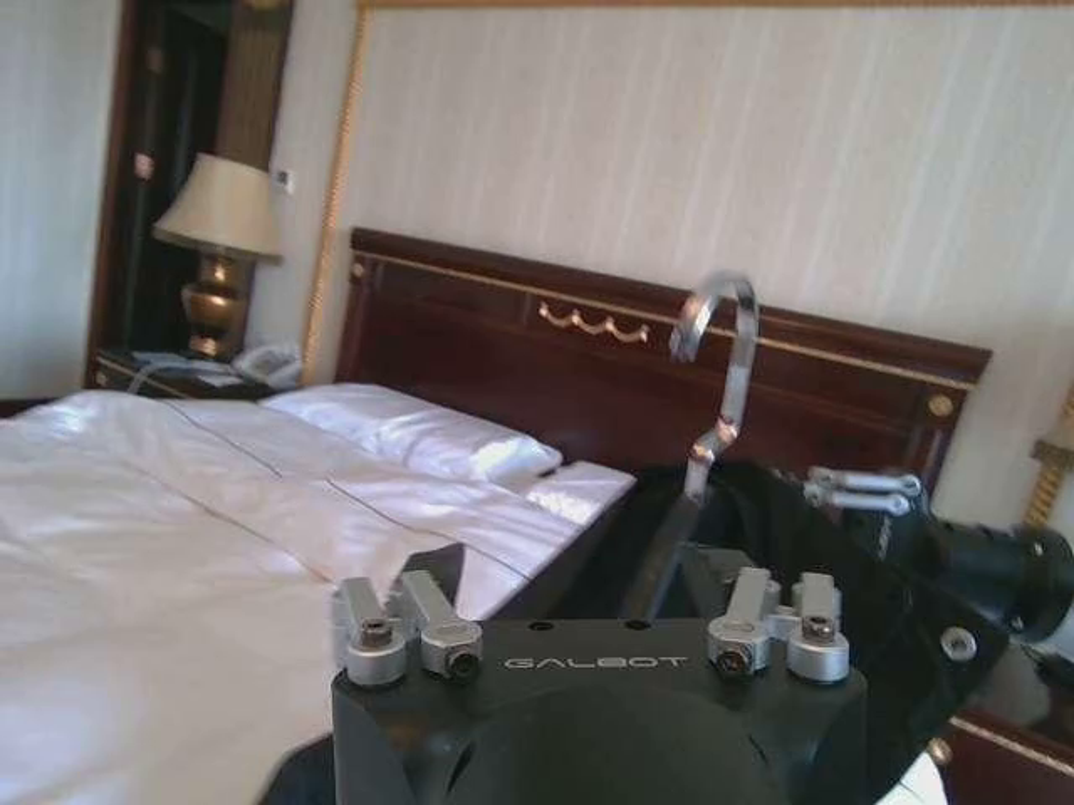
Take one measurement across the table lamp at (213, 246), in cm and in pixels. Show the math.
True size ≈ 57.6 cm
Endpoints: (183, 306), (254, 167)
Apparent size = sqrt((254 - 183)^2 + (306 - 167)^2) = 156 px
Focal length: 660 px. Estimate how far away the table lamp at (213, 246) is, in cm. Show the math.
Depth = focal length * true size / apparent size = 660 * 57.6 / 156 = 243.7 cm
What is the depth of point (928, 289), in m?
1.581
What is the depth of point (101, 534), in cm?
101.0
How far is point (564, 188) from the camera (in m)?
2.026
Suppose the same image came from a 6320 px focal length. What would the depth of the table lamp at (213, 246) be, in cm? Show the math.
Depth = focal length * true size / apparent size = 6320 * 57.6 / 156 = 2333.5 cm
